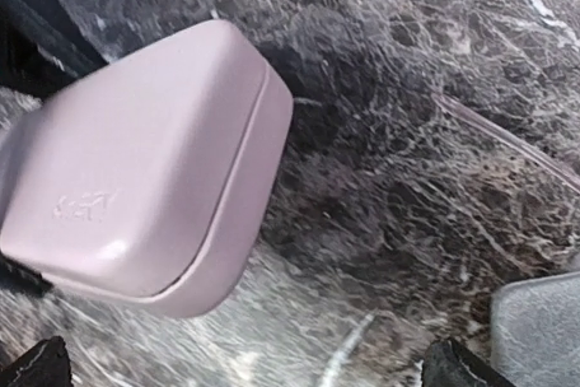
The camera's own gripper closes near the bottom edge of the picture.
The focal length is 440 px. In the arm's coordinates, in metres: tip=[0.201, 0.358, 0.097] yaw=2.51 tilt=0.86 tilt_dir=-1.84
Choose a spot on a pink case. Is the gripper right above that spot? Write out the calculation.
Pink case: pixel (127, 189)
Spot straight below the gripper: (328, 335)
Gap right in the image ≈ -0.009 m
Gap up in the image ≈ 0.037 m
Image right, in the arm's axes = (cos(yaw), sin(yaw)) = (cos(2.51), sin(2.51)) = (-0.807, 0.590)
Image up, in the arm's axes = (-sin(yaw), cos(yaw)) = (-0.590, -0.807)
Move = gap right × image right + gap up × image up = -0.009 × (-0.807, 0.590) + 0.037 × (-0.590, -0.807) = (-0.015, -0.035) m
Target = tip + move = (0.201, 0.358) + (-0.015, -0.035) = (0.186, 0.323) m
Length of the move = √((-0.015)² + (-0.035)²) = 0.038 m
Lined up (within 0.02 m)? 0.038 ≥ 0.02, so no
